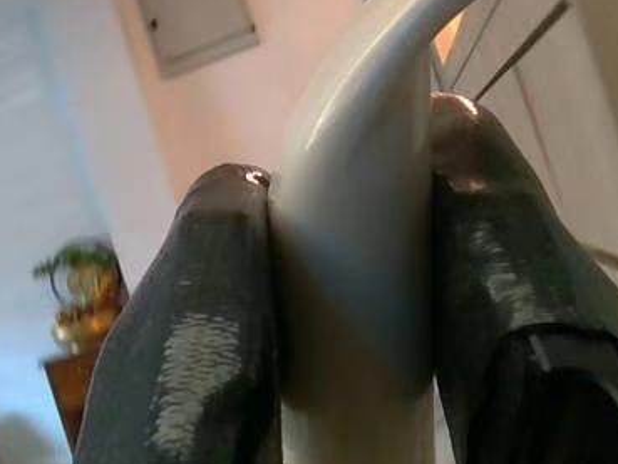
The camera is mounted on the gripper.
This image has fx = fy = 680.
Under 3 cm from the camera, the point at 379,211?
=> Nope
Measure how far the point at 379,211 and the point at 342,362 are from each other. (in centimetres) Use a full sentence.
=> The distance from the point at 379,211 to the point at 342,362 is 2 cm.
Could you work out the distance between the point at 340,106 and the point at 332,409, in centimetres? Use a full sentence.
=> The point at 340,106 and the point at 332,409 sit about 4 cm from each other.
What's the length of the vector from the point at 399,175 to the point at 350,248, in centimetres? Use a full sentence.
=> The estimated distance from the point at 350,248 to the point at 399,175 is 1 cm.
